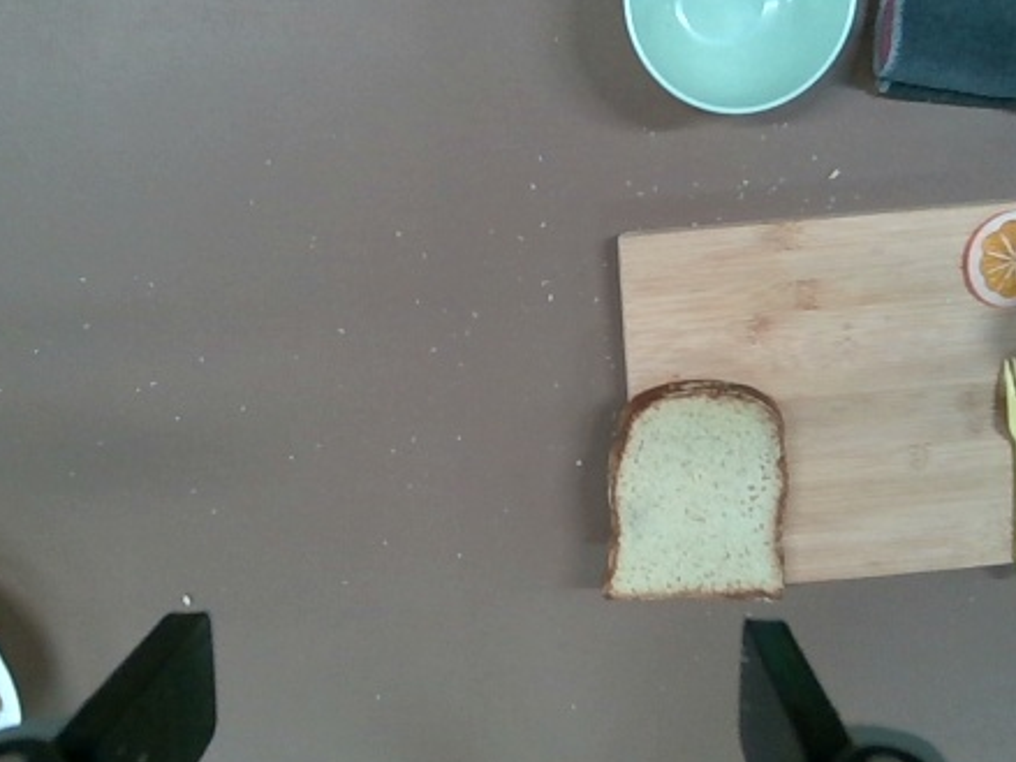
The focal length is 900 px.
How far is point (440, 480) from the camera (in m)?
0.58
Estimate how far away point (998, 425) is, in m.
0.56
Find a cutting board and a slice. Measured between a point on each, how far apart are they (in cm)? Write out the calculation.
Cutting board: at (845, 316), depth ≈ 54.0 cm
Slice: at (695, 450), depth ≈ 54.3 cm
Offset in the image plane ≈ 12.2 cm
Depth offset = 54.3 - 54.0 = 0.3 cm
Distance = √(offset in the image plane² + depth offset²) = √(12.2² + 0.3²) = 12.2 cm
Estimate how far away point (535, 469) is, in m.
0.58
